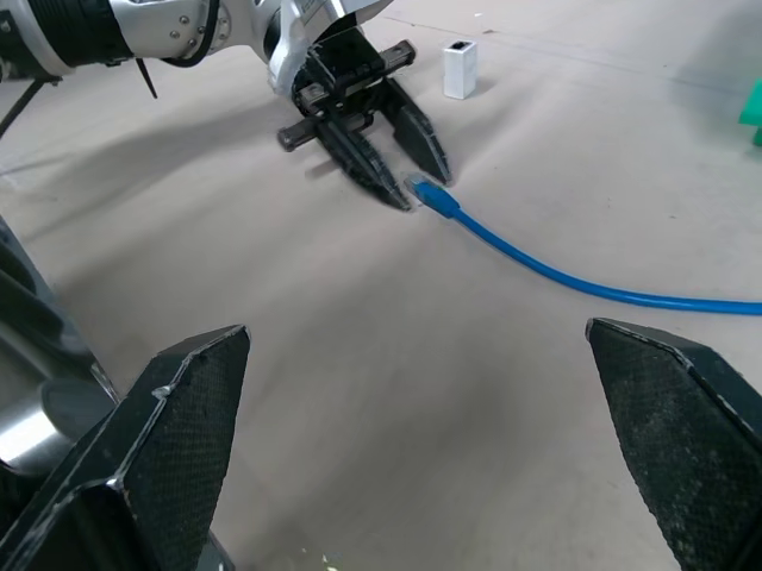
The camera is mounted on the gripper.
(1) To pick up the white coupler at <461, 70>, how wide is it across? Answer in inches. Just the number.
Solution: 0.9
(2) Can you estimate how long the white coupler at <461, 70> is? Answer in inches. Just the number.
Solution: 1.6
